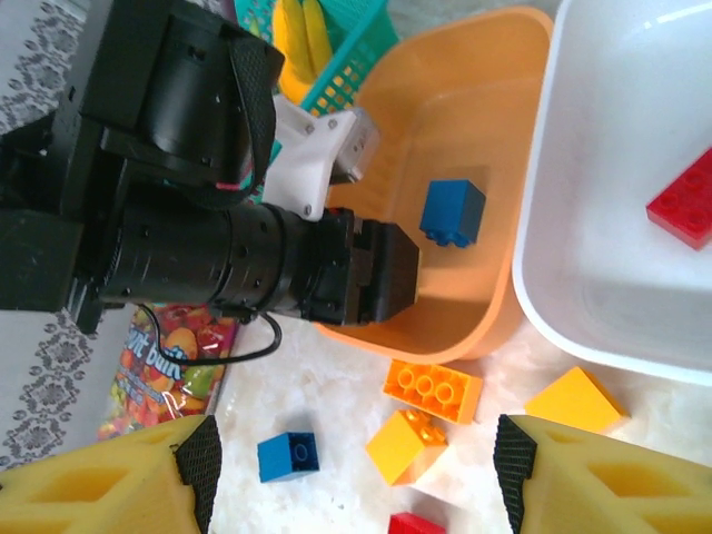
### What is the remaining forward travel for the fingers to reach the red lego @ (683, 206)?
Roughly 15.4 centimeters.

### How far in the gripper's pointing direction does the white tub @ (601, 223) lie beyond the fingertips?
Roughly 18.8 centimeters.

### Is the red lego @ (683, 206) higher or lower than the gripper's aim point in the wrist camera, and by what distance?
Up: 0.3 centimeters.

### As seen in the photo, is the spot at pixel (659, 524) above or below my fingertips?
Below.

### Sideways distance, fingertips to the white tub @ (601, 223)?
Right: 15.3 centimeters.

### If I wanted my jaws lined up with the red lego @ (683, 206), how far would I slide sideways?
Right: 17.5 centimeters.

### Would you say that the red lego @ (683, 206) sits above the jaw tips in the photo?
Yes.

